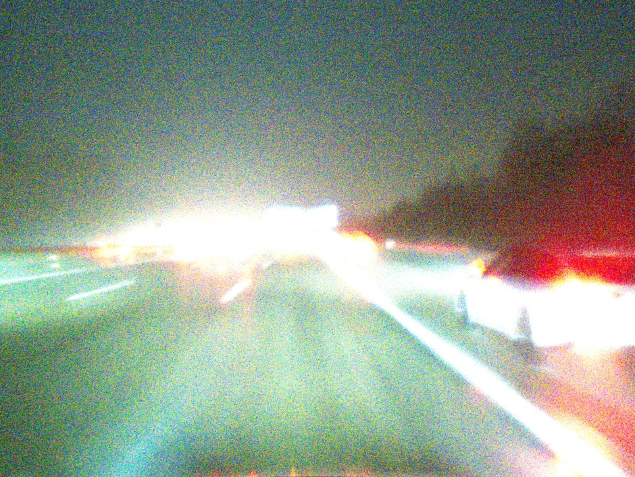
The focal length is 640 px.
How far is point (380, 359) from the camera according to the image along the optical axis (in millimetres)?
7917

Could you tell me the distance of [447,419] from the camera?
5493 millimetres

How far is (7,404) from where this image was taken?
5819mm

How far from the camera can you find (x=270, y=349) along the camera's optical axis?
8.53 meters

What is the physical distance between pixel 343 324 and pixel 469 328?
2151 mm

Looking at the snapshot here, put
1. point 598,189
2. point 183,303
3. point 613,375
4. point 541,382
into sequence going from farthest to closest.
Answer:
point 598,189, point 183,303, point 541,382, point 613,375

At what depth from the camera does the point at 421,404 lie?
6.01 metres

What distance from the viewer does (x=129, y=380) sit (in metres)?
6.78

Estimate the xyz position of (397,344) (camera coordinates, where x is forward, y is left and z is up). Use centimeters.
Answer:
(934, -115, -147)

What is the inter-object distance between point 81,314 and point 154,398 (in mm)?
7041

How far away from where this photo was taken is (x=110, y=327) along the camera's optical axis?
10398 mm

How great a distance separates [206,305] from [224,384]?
7806mm

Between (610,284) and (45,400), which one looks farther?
(610,284)

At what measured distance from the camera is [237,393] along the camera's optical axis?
6236 millimetres

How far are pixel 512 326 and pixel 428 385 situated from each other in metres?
2.47

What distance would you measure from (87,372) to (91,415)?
5.68 ft

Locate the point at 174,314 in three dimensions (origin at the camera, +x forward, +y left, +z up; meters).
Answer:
(12.46, 2.78, -1.40)

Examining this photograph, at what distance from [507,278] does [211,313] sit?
5.73 m

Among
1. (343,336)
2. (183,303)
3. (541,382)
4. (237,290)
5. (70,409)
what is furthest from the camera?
(237,290)

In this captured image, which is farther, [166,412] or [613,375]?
[613,375]

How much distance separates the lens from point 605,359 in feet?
20.3

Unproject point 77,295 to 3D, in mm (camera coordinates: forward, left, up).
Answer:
(15831, 5935, -1346)

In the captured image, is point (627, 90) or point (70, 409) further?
point (627, 90)
